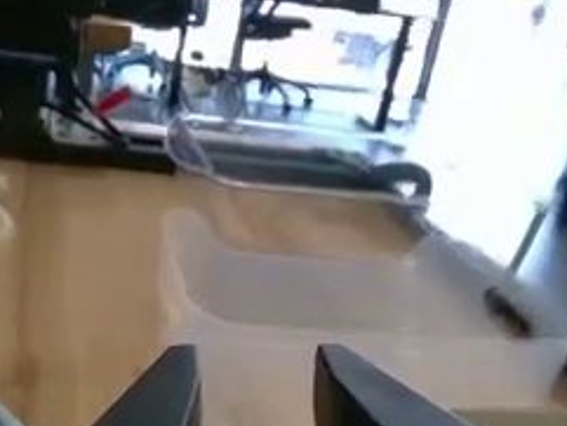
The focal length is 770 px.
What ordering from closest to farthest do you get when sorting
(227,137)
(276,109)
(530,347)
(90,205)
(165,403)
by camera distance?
(165,403)
(530,347)
(90,205)
(227,137)
(276,109)

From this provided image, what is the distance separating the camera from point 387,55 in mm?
4705

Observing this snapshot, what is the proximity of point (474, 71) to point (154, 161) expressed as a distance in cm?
447.6

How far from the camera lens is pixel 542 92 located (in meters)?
4.726

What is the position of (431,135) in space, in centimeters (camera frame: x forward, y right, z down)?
(489.2, 89.9, -47.4)

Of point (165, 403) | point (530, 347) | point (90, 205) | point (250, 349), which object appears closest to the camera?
point (165, 403)

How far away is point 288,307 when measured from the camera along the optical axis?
489 mm

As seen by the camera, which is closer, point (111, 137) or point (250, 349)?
point (250, 349)

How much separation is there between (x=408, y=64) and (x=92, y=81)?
169.31 inches

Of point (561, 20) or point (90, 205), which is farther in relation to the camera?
point (561, 20)

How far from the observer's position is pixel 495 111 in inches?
192.78

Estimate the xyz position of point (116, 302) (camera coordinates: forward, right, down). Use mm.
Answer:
(485, -109, 58)

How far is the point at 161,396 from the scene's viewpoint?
0.286 feet

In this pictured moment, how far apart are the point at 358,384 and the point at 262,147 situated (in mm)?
729

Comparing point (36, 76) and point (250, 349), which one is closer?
point (250, 349)

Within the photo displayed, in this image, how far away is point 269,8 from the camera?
171.66 inches

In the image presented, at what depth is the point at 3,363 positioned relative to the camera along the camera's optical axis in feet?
1.293

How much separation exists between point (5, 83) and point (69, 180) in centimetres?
11.2

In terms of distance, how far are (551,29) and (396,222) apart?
14.204 ft

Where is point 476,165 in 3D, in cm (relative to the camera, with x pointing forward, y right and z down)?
(452.2, 108.3, -26.2)

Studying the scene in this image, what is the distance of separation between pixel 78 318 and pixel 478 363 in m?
0.232

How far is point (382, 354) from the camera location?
356mm

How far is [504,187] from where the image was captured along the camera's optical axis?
13.995 feet
